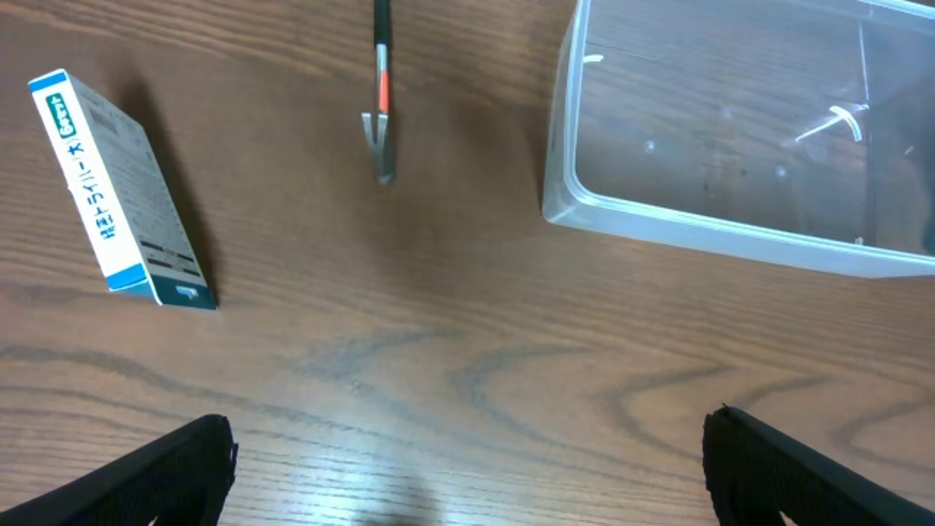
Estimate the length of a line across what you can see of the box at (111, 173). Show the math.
Physical size ≈ 14.7 cm
Opposite edges: (70, 75), (166, 304)
Size in pixels = sqrt((166 - 70)^2 + (304 - 75)^2) = 248 px
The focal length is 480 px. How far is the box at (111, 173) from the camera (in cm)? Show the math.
Distance from the camera = focal length * physical size / size in pixels = 480 * 14.7 / 248 = 28.5 cm
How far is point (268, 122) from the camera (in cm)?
35.2
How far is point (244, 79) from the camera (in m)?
0.355
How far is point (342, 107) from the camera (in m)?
0.361
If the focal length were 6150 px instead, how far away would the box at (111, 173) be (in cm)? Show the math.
Distance from the camera = focal length * physical size / size in pixels = 6150 * 14.7 / 248 = 364.5 cm
